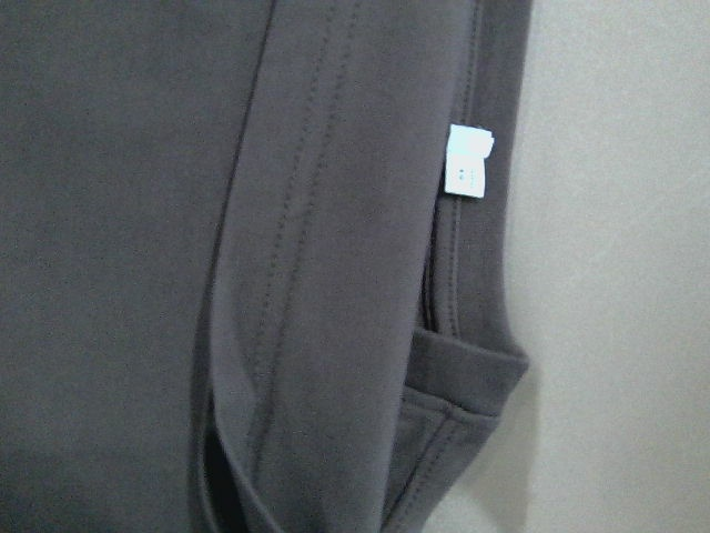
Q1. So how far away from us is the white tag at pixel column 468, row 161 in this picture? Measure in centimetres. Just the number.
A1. 14.1

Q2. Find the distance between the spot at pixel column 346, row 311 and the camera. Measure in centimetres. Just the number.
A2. 13.7

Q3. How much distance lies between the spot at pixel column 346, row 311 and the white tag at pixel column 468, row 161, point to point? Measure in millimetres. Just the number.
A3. 53

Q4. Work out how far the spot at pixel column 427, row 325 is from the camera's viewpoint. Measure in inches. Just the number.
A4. 5.7

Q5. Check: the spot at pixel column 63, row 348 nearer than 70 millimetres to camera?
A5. No

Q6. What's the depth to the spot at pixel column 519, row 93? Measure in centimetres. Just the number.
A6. 14.4

